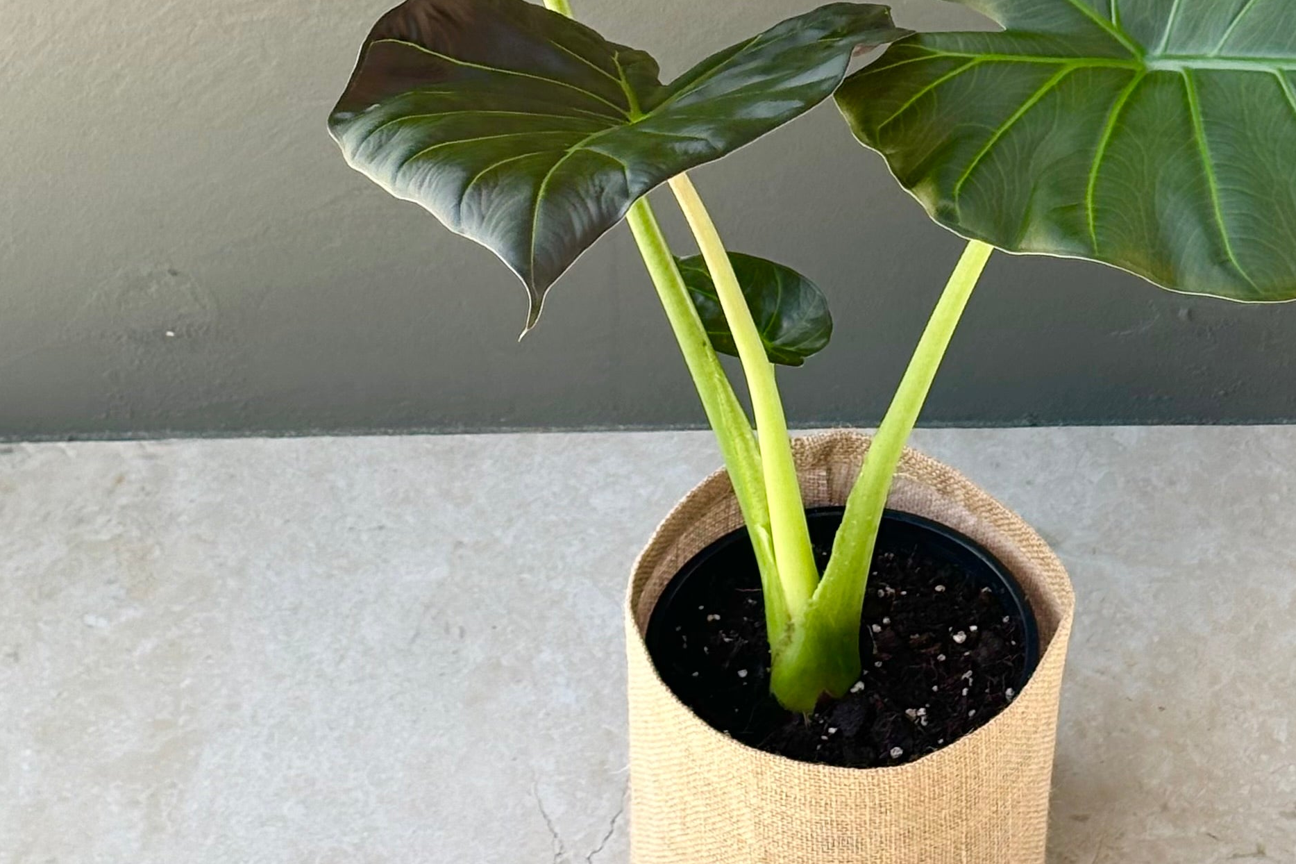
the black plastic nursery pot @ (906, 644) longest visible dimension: 6.5 in
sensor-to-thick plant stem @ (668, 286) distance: 41.4 in
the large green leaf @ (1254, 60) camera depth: 38.3 in
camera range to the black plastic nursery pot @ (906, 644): 45.0 in
